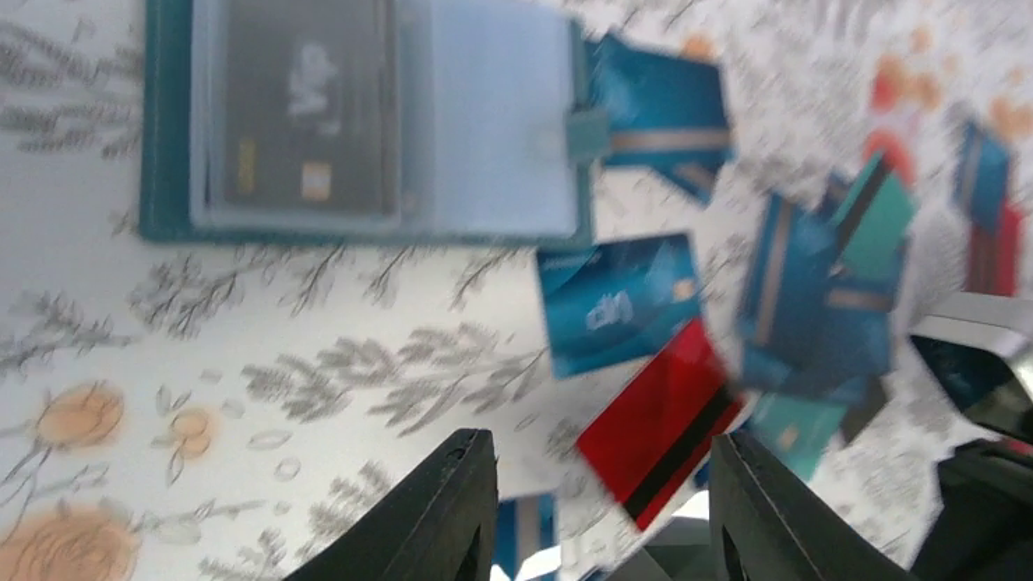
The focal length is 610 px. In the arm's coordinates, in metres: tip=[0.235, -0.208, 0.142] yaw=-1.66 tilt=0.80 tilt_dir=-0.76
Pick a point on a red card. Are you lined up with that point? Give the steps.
Red card: at (642, 444)
Going straight down, the gripper lands at: (395, 396)
Error right in the picture ≈ 0.106 m
Error up in the picture ≈ -0.026 m
Picture right, in the arm's axes = (cos(yaw), sin(yaw)) = (cos(-1.66), sin(-1.66)) = (-0.089, -0.996)
Picture up, in the arm's axes = (-sin(yaw), cos(yaw)) = (0.996, -0.089)
Move = error right * picture right + error up * picture up = 0.106 * (-0.089, -0.996) + (-0.026) * (0.996, -0.089) = (-0.035, -0.103) m
Goal = tip + move = (0.235, -0.208) + (-0.035, -0.103) = (0.200, -0.311) m
Distance to move = sqrt((-0.035)^2 + (-0.103)^2) = 0.109 m
Lined up (within 0.02 m)? 0.109 >= 0.02, so no
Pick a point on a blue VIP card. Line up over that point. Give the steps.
Blue VIP card: at (619, 287)
Going straight down, the gripper lands at: (395, 396)
Error right in the picture ≈ 0.095 m
Error up in the picture ≈ 0.043 m
Picture right, in the arm's axes = (cos(yaw), sin(yaw)) = (cos(-1.66), sin(-1.66)) = (-0.089, -0.996)
Picture up, in the arm's axes = (-sin(yaw), cos(yaw)) = (0.996, -0.089)
Move = error right * picture right + error up * picture up = 0.095 * (-0.089, -0.996) + 0.043 * (0.996, -0.089) = (0.034, -0.098) m
Goal = tip + move = (0.235, -0.208) + (0.034, -0.098) = (0.269, -0.306) m
Distance to move = sqrt(0.034^2 + (-0.098)^2) = 0.104 m
Lined up already (within 0.02 m)? 0.104 >= 0.02, so no
